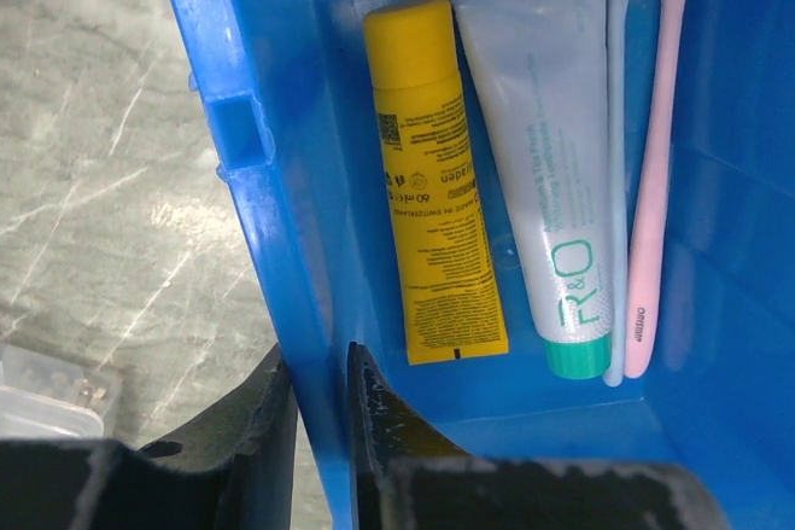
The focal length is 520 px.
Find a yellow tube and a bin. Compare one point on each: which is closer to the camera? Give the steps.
Yellow tube: at (444, 258), depth: about 20.6 cm
Bin: at (742, 407), depth: about 18.4 cm
Comparison: 18.4 < 20.6
Closer to the camera: bin
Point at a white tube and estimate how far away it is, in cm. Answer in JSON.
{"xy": [532, 39], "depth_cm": 17.4}
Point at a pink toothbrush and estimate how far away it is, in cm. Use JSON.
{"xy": [653, 192], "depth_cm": 20.0}
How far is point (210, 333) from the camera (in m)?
0.254
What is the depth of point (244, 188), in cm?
10.3
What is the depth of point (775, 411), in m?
0.168
